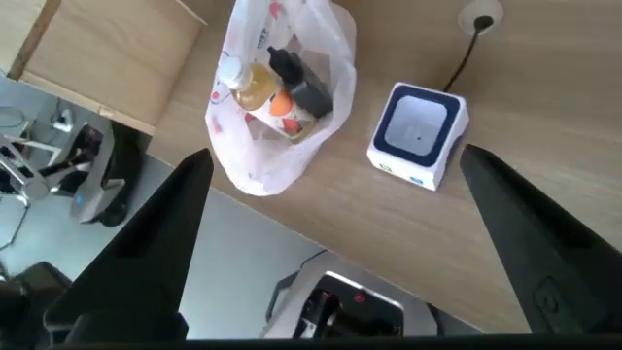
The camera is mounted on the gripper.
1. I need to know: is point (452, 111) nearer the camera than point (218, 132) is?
yes
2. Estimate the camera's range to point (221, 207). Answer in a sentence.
The depth is 157.8 centimeters.
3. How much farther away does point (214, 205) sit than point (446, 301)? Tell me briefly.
by 121.4 centimeters
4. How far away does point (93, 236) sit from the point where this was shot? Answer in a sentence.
I'd estimate 186.6 centimeters.
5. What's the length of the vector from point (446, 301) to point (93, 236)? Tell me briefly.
Straight line: 209.2 centimeters.
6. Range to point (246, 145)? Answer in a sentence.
The camera is 51.3 centimeters from point (246, 145).
